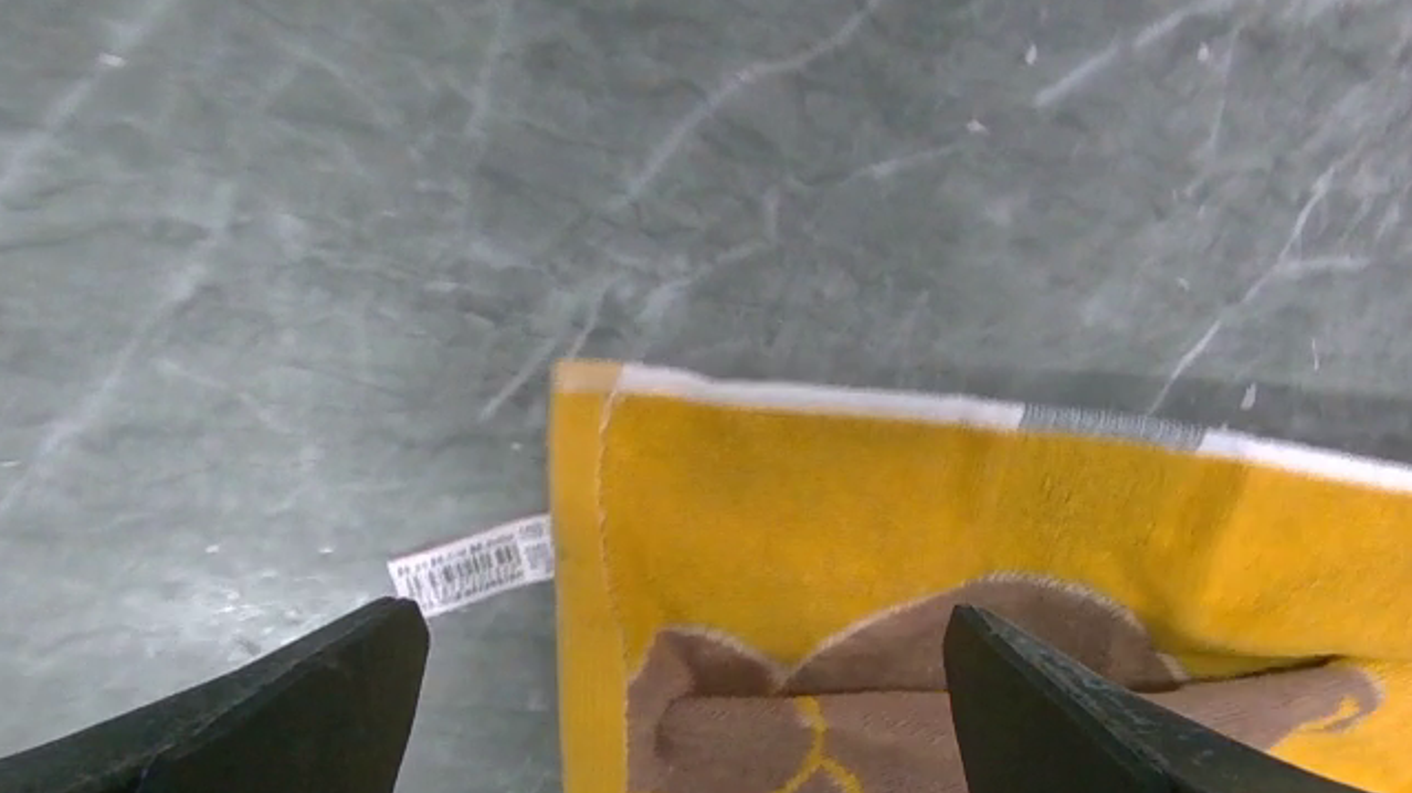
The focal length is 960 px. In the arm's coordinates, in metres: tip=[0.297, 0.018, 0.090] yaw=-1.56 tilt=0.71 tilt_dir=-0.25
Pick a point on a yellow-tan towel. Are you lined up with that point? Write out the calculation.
Yellow-tan towel: at (1382, 615)
Going straight down, the gripper lands at: (620, 507)
Error right in the picture ≈ 0.207 m
Error up in the picture ≈ -0.033 m
Picture right, in the arm's axes = (cos(yaw), sin(yaw)) = (cos(-1.56), sin(-1.56)) = (0.011, -1.000)
Picture up, in the arm's axes = (-sin(yaw), cos(yaw)) = (1.000, 0.011)
Move = error right × picture right + error up × picture up = 0.207 × (0.011, -1.000) + (-0.033) × (1.000, 0.011) = (-0.031, -0.207) m
New position = tip + move = (0.297, 0.018) + (-0.031, -0.207) = (0.266, -0.189) m
Distance to move = √((-0.031)² + (-0.207)²) = 0.209 m
Lined up (within 0.02 m)? 0.209 ≥ 0.02, so no
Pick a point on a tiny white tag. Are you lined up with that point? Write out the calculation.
Tiny white tag: at (498, 559)
Going straight down, the gripper lands at: (620, 507)
Error right in the picture ≈ -0.029 m
Error up in the picture ≈ -0.012 m
Picture right, in the arm's axes = (cos(yaw), sin(yaw)) = (cos(-1.56), sin(-1.56)) = (0.011, -1.000)
Picture up, in the arm's axes = (-sin(yaw), cos(yaw)) = (1.000, 0.011)
Move = error right × picture right + error up × picture up = -0.029 × (0.011, -1.000) + (-0.012) × (1.000, 0.011) = (-0.012, 0.029) m
New position = tip + move = (0.297, 0.018) + (-0.012, 0.029) = (0.285, 0.047) m
Distance to move = √((-0.012)² + 0.029²) = 0.031 m
Lined up (within 0.02 m)? 0.031 ≥ 0.02, so no
